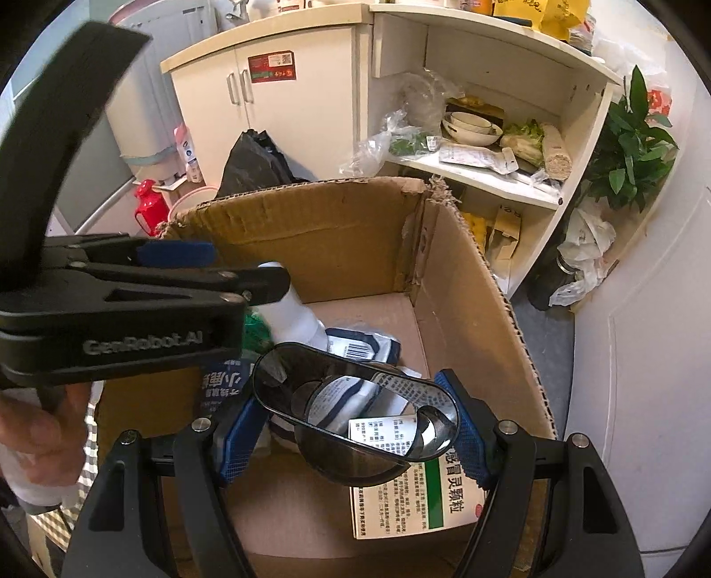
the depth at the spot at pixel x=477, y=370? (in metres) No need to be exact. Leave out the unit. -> 0.16
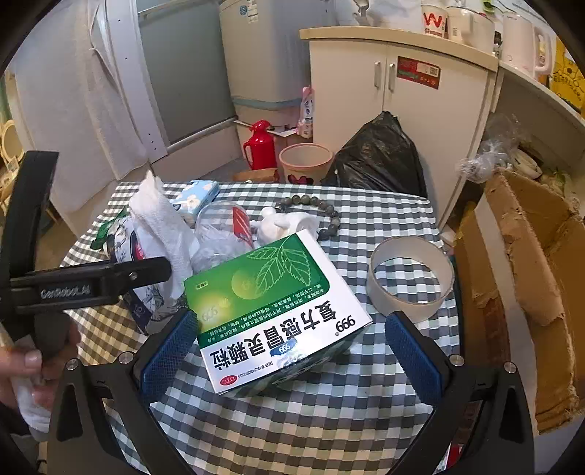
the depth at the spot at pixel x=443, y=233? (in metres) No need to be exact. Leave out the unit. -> 0.78
